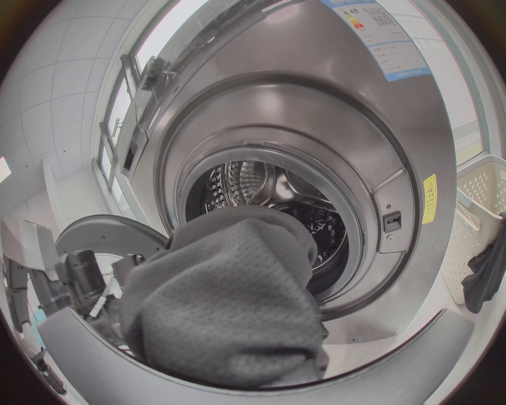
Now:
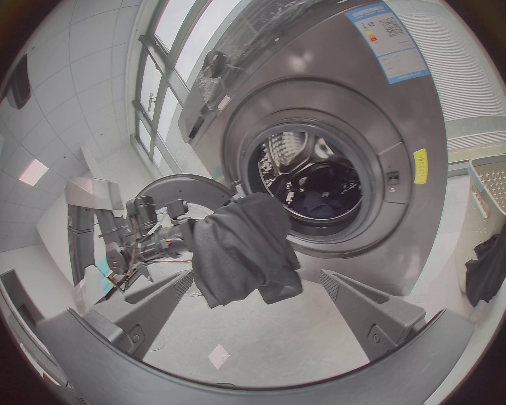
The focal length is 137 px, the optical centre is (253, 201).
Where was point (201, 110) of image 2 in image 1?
[134, 133]
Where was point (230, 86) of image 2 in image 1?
[163, 98]
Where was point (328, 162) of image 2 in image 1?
[291, 202]
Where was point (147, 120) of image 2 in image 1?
[110, 145]
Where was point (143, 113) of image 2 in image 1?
[108, 137]
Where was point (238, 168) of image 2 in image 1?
[176, 212]
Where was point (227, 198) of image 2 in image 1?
[163, 251]
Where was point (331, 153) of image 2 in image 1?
[295, 192]
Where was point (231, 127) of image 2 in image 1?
[166, 156]
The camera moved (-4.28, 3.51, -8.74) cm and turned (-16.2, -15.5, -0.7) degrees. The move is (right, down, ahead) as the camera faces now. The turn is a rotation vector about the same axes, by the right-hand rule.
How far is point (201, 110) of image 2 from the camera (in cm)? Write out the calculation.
Match in image 1: (134, 133)
Lens distortion: too large to triangulate
Depth by eye ≈ 29.3 cm
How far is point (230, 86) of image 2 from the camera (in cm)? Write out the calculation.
Match in image 1: (163, 98)
Lens distortion: too large to triangulate
Depth by eye ≈ 21.5 cm
